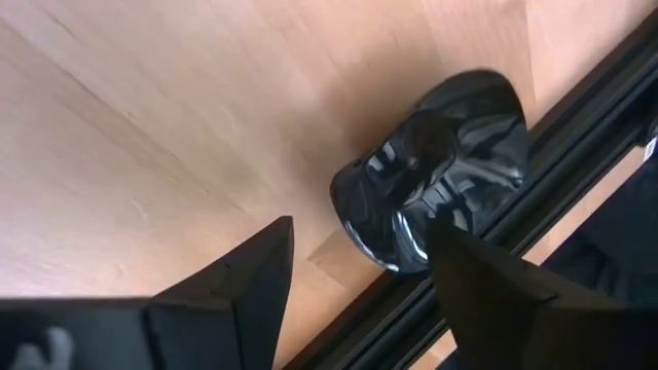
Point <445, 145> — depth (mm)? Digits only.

113

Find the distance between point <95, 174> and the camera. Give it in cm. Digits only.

8.6

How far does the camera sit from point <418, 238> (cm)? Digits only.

11.8

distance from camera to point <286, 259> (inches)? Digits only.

3.6

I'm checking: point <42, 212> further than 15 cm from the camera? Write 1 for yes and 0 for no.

0

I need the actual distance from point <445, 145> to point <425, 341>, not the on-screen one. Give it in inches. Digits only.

4.8

